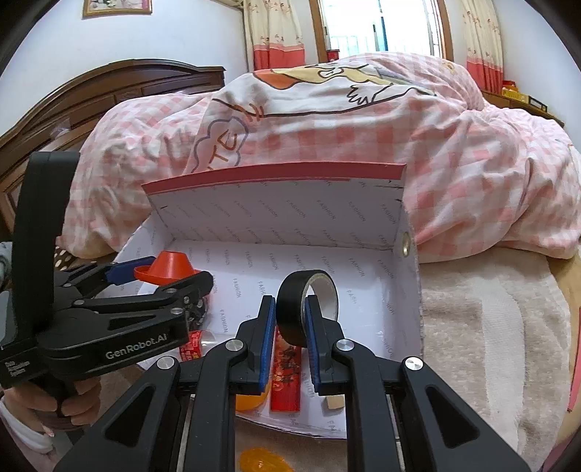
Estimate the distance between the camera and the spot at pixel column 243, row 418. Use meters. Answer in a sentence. The spot at pixel column 243, row 418 sits about 0.084 meters away.
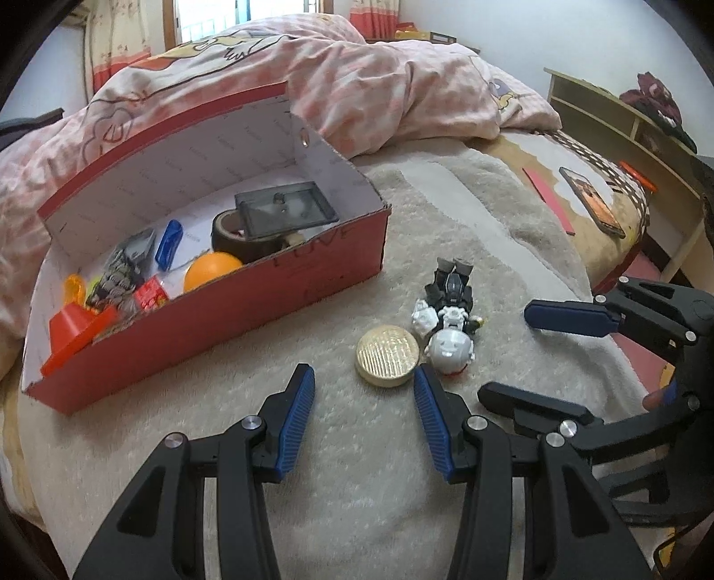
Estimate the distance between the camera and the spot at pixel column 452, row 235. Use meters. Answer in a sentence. The spot at pixel column 452, row 235 sits about 0.197 meters away.
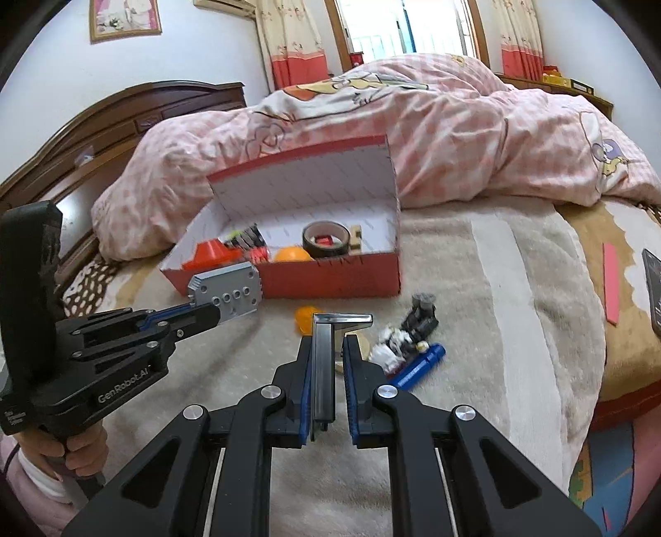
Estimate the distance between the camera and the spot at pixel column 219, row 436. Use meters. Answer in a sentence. The spot at pixel column 219, row 436 sits about 0.060 meters away.
